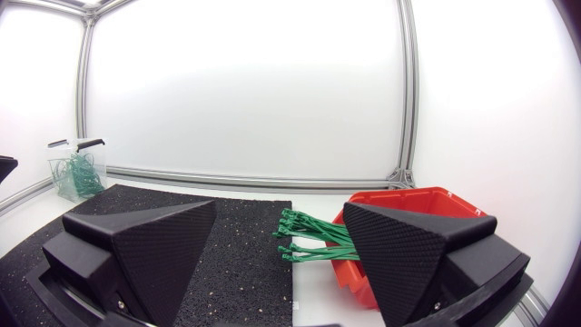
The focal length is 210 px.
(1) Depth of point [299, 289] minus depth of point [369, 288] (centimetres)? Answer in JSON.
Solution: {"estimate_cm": 7.1}
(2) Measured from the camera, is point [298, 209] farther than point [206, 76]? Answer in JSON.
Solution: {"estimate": false}
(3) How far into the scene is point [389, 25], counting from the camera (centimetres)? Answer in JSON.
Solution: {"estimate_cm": 52.3}
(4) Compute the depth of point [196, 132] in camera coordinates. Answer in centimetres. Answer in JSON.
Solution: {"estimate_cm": 62.9}
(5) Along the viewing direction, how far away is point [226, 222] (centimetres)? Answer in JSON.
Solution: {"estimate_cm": 40.9}
